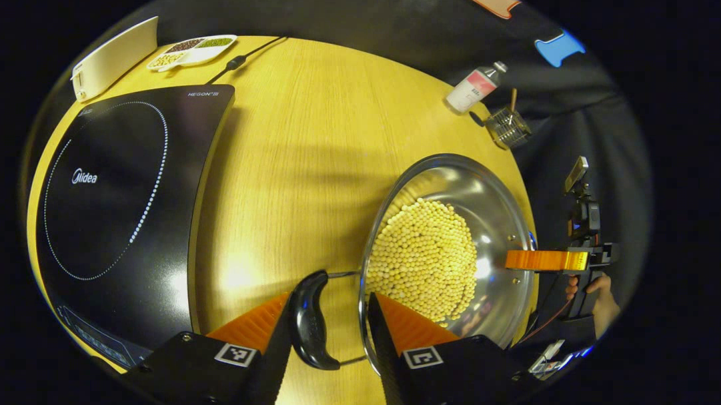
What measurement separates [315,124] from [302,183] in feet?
0.30

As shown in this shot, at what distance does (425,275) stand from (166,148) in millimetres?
277

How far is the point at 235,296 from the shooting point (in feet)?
0.47

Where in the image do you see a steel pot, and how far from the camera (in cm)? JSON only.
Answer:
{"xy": [499, 211], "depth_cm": 23.5}

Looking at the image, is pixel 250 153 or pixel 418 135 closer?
pixel 250 153

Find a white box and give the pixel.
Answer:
(115,65)

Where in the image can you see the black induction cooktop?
(122, 198)

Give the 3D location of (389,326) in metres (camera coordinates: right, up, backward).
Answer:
(0.017, -0.072, -0.093)

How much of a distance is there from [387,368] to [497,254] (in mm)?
240

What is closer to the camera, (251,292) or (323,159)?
(251,292)

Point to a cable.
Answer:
(241,60)

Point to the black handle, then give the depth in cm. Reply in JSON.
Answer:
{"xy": [312, 321], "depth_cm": 10.7}

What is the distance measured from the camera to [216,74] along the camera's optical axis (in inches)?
7.85

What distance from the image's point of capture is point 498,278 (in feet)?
0.74

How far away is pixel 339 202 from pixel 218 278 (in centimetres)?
14.4

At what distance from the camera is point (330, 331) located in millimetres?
165

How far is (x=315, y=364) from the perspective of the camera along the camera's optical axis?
0.09 metres

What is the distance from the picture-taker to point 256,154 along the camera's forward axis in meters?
0.20

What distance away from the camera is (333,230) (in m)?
0.20

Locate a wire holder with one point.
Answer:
(509, 128)

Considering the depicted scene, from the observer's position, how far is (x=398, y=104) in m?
0.32

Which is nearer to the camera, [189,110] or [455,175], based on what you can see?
[189,110]

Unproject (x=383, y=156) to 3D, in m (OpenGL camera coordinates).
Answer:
(0.030, 0.067, -0.264)
